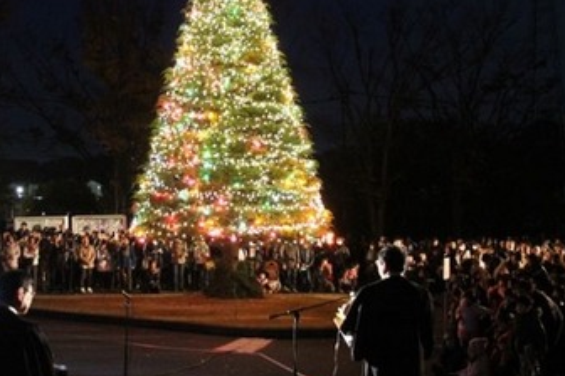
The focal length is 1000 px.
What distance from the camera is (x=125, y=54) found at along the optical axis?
42.8 m

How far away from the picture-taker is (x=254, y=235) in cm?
2587

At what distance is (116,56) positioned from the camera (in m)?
42.6

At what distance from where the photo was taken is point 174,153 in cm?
2621

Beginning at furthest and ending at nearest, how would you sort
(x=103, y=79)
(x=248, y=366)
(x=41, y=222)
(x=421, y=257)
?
(x=103, y=79) → (x=41, y=222) → (x=421, y=257) → (x=248, y=366)

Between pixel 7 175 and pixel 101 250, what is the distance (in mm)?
47583

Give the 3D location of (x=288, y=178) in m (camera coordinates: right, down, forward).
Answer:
(0.15, -0.24, 25.96)

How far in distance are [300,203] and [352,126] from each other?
17867mm

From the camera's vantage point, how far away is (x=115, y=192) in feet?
145

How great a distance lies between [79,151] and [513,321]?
35294 millimetres

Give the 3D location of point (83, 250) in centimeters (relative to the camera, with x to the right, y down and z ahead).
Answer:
(-558, 177, 2778)

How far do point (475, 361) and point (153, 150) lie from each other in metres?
14.6

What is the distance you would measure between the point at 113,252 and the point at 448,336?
15221 millimetres

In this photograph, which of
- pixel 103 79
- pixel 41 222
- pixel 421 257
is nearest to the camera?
pixel 421 257

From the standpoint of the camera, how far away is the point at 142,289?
1144 inches

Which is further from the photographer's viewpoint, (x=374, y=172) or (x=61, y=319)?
(x=374, y=172)

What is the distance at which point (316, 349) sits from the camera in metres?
18.0

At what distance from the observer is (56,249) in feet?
93.1

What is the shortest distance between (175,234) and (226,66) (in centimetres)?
460

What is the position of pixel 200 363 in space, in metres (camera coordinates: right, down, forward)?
(-1.27, 2.72, 15.54)

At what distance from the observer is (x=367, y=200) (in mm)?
44742

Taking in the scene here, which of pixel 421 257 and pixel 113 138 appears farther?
pixel 113 138

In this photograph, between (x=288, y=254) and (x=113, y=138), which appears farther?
(x=113, y=138)
